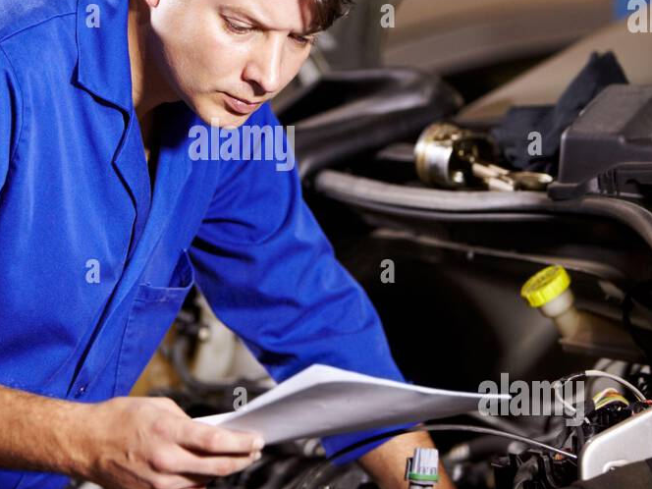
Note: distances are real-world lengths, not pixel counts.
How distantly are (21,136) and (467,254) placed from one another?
720 mm

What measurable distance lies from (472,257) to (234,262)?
381 millimetres

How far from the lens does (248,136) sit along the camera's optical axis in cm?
137

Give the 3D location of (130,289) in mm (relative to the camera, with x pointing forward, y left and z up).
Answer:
(1243, 214, -49)

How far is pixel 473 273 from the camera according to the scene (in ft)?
5.52

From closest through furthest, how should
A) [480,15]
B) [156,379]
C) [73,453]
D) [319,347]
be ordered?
[73,453] → [319,347] → [156,379] → [480,15]

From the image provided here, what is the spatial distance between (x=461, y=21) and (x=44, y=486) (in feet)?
6.78

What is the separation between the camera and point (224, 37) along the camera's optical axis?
108cm

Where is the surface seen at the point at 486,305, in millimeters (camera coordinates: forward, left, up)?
(1716, -235, -90)

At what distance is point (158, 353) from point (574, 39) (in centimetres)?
109

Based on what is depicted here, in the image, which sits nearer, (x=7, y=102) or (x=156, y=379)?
(x=7, y=102)

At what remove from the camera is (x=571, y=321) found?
136 cm

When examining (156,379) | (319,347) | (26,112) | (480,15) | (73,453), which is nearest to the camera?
(73,453)

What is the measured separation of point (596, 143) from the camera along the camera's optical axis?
1.39 m

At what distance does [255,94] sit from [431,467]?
408mm

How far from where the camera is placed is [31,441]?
0.91 m

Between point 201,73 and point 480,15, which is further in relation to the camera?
point 480,15

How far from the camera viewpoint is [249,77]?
109cm

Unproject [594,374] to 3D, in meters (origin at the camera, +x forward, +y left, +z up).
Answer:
(1.20, -0.27, -0.13)

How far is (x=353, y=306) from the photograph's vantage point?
140 cm

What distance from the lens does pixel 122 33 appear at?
117 cm

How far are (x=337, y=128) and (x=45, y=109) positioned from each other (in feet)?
2.52
